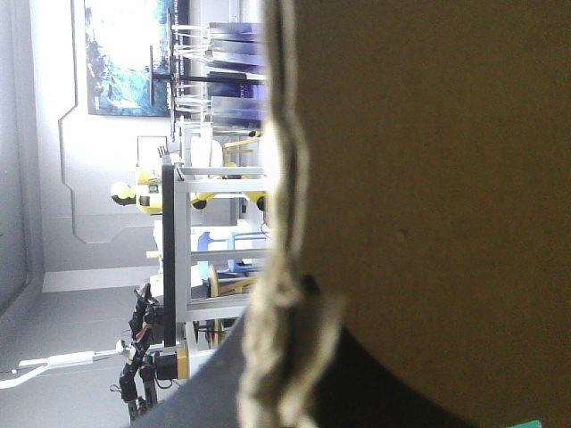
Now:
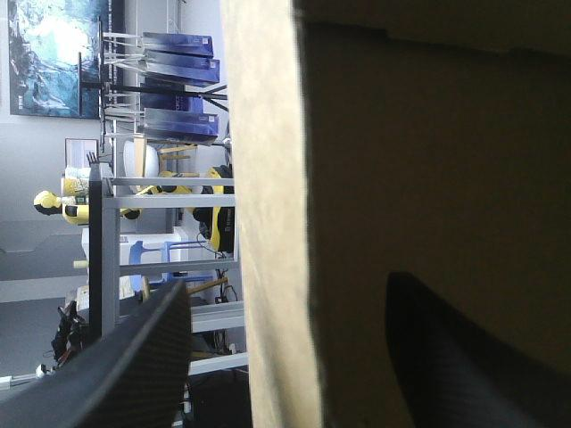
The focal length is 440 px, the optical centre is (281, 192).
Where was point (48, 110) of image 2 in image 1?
[122, 109]
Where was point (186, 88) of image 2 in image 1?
[251, 76]
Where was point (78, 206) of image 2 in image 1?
[150, 196]
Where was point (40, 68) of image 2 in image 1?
[114, 70]
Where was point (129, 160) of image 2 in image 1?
[196, 156]
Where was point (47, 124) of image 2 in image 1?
[121, 122]
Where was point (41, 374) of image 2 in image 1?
[121, 349]
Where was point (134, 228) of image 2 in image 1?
[200, 221]
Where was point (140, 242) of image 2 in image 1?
[207, 232]
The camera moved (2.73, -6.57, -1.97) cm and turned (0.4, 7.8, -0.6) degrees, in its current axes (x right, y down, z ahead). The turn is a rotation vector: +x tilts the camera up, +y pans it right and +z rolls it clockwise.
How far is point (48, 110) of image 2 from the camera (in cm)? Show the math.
Same point in image 1: (122, 109)
Lens distortion: small
Without the rotation = (122, 109) rotated by (-0.4, -7.8, 0.6) degrees = (52, 105)
Shift in y = 105 - 110 = -5 px, too small to triangulate
Depth by eye: about 605.3 cm
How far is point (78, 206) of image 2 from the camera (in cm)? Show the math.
Same point in image 1: (150, 196)
Lens distortion: small
Without the rotation = (150, 196) rotated by (-0.4, -7.8, 0.6) degrees = (82, 198)
Shift in y = 198 - 206 = -8 px, too small to triangulate
Depth by eye: about 340.5 cm
